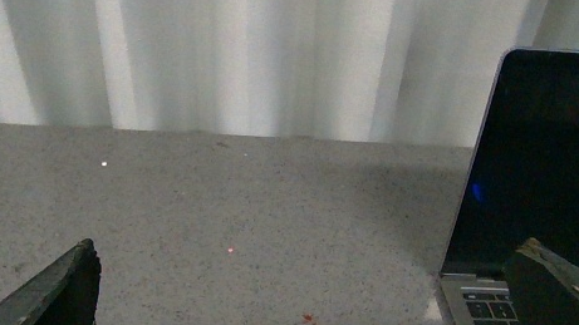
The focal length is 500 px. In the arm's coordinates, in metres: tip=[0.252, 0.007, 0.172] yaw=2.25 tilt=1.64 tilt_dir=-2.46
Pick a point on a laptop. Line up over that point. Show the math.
Laptop: pixel (564, 173)
Going straight down, the gripper lands: below the picture
Offset right in the picture ≈ 0.228 m
Offset up in the picture ≈ 0.253 m
Picture right, in the arm's axes = (cos(yaw), sin(yaw)) = (cos(2.25), sin(2.25)) = (-0.628, 0.778)
Picture up, in the arm's axes = (-sin(yaw), cos(yaw)) = (-0.778, -0.628)
Move = offset right · picture right + offset up · picture up = 0.228 · (-0.628, 0.778) + 0.253 · (-0.778, -0.628) = (-0.340, 0.019) m
Target = tip + move = (0.252, 0.007) + (-0.340, 0.019) = (-0.088, 0.026) m
Distance to move = √((-0.340)² + 0.019²) = 0.341 m
Lined up already (within 0.02 m)? 0.341 ≥ 0.02, so no
